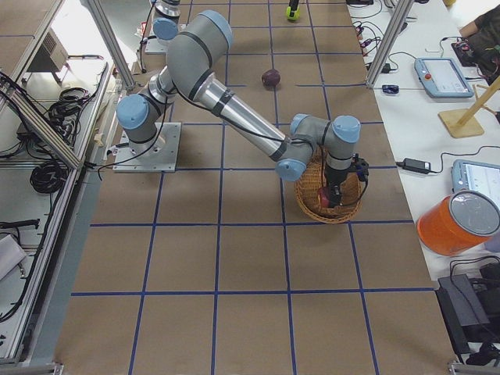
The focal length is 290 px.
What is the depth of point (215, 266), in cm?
98.9
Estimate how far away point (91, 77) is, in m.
2.424
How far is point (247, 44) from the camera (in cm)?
158.4
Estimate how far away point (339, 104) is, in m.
1.357
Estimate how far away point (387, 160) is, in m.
1.196
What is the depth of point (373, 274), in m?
0.972
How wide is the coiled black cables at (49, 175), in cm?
22.2
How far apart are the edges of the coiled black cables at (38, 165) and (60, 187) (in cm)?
24.0
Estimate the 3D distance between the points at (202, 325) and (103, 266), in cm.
39.9
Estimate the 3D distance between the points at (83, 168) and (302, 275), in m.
1.762
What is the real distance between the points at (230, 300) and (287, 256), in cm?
24.1
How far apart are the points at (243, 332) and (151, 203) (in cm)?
57.1
